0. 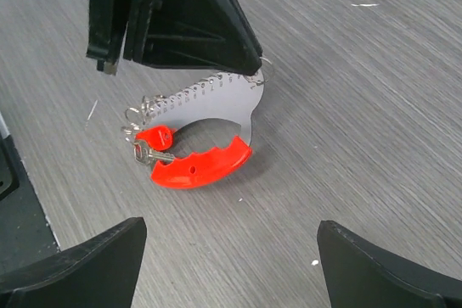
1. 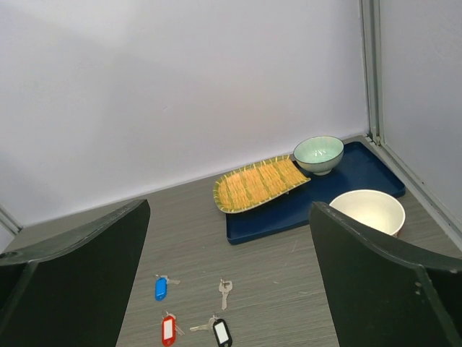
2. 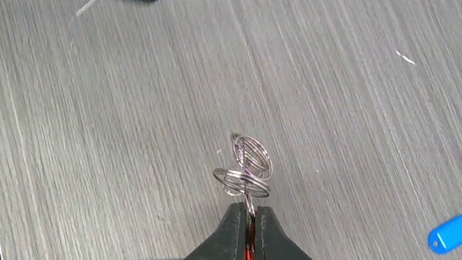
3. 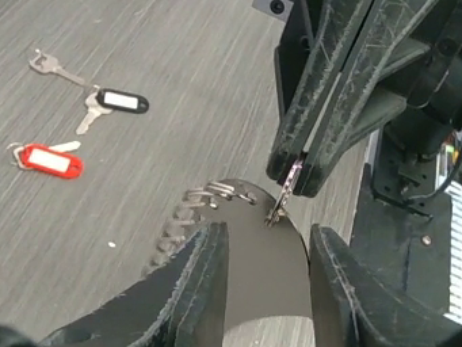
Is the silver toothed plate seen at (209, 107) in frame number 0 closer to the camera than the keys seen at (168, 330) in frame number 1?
yes
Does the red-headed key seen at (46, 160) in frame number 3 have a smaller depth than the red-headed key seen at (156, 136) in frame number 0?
no
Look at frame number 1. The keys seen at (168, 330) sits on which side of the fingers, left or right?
left
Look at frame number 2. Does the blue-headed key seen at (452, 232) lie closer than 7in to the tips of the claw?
no
